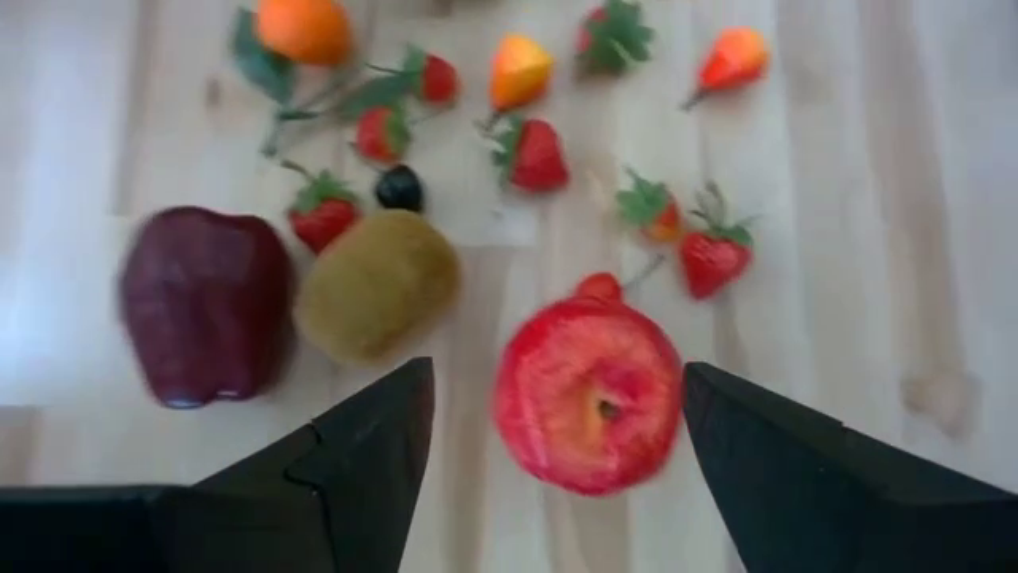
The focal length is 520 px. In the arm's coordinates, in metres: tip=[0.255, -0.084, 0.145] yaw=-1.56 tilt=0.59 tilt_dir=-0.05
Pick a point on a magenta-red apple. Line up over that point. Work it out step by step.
Magenta-red apple: pixel (584, 395)
Going straight down, the gripper lands at: (535, 396)
Offset right in the picture ≈ 0.018 m
Offset up in the picture ≈ 0.001 m
Picture right, in the arm's axes = (cos(yaw), sin(yaw)) = (cos(-1.56), sin(-1.56)) = (0.011, -1.000)
Picture up, in the arm's axes = (-sin(yaw), cos(yaw)) = (1.000, 0.011)
Move = offset right × picture right + offset up × picture up = 0.018 × (0.011, -1.000) + 0.001 × (1.000, 0.011) = (0.001, -0.018) m
Target = tip + move = (0.255, -0.084) + (0.001, -0.018) = (0.256, -0.102) m
Distance to move = √(0.001² + (-0.018)²) = 0.018 m
Already lined up (within 0.02 m)? 0.018 < 0.02, so yes
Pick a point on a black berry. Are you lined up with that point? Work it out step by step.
Black berry: pixel (400, 188)
Going straight down, the gripper lands at: (535, 396)
Offset right in the picture ≈ -0.060 m
Offset up in the picture ≈ 0.099 m
Picture right, in the arm's axes = (cos(yaw), sin(yaw)) = (cos(-1.56), sin(-1.56)) = (0.011, -1.000)
Picture up, in the arm's axes = (-sin(yaw), cos(yaw)) = (1.000, 0.011)
Move = offset right × picture right + offset up × picture up = -0.060 × (0.011, -1.000) + 0.099 × (1.000, 0.011) = (0.098, 0.061) m
Target = tip + move = (0.255, -0.084) + (0.098, 0.061) = (0.353, -0.023) m
Distance to move = √(0.098² + 0.061²) = 0.115 m
Lined up (within 0.02 m)? 0.115 ≥ 0.02, so no
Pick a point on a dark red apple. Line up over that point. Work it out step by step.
Dark red apple: pixel (202, 306)
Going straight down, the gripper lands at: (535, 396)
Offset right in the picture ≈ -0.127 m
Offset up in the picture ≈ 0.034 m
Picture right, in the arm's axes = (cos(yaw), sin(yaw)) = (cos(-1.56), sin(-1.56)) = (0.011, -1.000)
Picture up, in the arm's axes = (-sin(yaw), cos(yaw)) = (1.000, 0.011)
Move = offset right × picture right + offset up × picture up = -0.127 × (0.011, -1.000) + 0.034 × (1.000, 0.011) = (0.033, 0.127) m
Target = tip + move = (0.255, -0.084) + (0.033, 0.127) = (0.288, 0.043) m
Distance to move = √(0.033² + 0.127²) = 0.131 m
Already lined up (within 0.02 m)? 0.131 ≥ 0.02, so no
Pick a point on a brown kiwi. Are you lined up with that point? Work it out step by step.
Brown kiwi: pixel (377, 285)
Going straight down, the gripper lands at: (535, 396)
Offset right in the picture ≈ -0.061 m
Offset up in the picture ≈ 0.044 m
Picture right, in the arm's axes = (cos(yaw), sin(yaw)) = (cos(-1.56), sin(-1.56)) = (0.011, -1.000)
Picture up, in the arm's axes = (-sin(yaw), cos(yaw)) = (1.000, 0.011)
Move = offset right × picture right + offset up × picture up = -0.061 × (0.011, -1.000) + 0.044 × (1.000, 0.011) = (0.043, 0.061) m
Target = tip + move = (0.255, -0.084) + (0.043, 0.061) = (0.298, -0.023) m
Distance to move = √(0.043² + 0.061²) = 0.075 m
Lined up (within 0.02 m)? 0.075 ≥ 0.02, so no
